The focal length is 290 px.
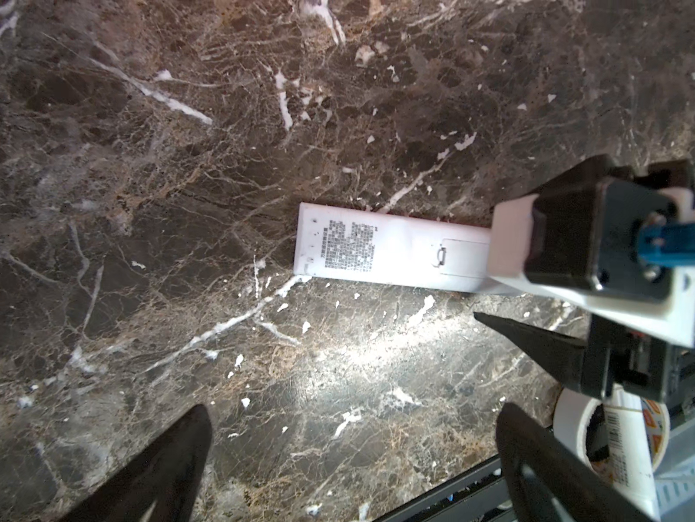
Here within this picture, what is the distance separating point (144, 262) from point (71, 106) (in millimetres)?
108

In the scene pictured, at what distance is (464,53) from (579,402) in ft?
0.94

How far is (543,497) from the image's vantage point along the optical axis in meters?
0.08

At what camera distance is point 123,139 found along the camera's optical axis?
203 mm

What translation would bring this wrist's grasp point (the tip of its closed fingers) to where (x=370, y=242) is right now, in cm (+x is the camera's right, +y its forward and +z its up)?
(1.6, 11.8, 6.1)

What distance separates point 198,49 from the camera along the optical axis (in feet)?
0.67

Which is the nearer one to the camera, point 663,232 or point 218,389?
point 663,232

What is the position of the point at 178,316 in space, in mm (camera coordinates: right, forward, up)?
(-123, 217, -37)

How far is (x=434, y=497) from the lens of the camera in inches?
10.06

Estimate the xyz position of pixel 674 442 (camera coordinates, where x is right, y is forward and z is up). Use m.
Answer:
(0.314, 0.281, -0.162)

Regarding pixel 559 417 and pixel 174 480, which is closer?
pixel 174 480

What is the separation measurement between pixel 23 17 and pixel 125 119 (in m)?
0.08

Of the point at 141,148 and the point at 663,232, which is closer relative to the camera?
the point at 663,232

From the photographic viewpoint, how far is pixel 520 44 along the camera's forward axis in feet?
0.77

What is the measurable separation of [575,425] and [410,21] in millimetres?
335

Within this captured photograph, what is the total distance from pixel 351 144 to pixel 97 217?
0.19 m

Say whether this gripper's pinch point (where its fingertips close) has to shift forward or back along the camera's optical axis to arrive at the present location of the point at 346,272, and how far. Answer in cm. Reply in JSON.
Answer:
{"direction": "forward", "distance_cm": 11.8}

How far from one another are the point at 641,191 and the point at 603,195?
0.062 ft

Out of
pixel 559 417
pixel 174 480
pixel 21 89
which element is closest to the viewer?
pixel 174 480

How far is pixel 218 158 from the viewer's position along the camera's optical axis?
212 mm

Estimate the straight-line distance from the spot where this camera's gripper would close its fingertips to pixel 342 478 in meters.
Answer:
0.19

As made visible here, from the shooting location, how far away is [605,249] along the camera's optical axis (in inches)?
3.70

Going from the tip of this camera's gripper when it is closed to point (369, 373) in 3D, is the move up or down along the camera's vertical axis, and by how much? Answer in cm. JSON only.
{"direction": "down", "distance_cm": 3.6}

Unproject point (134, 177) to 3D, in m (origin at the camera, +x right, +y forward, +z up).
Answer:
(-0.150, 0.206, 0.055)

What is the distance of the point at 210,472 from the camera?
0.750 feet

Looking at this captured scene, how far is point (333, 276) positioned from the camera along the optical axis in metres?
0.21

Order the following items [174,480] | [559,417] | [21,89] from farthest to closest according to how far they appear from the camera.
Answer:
1. [559,417]
2. [21,89]
3. [174,480]
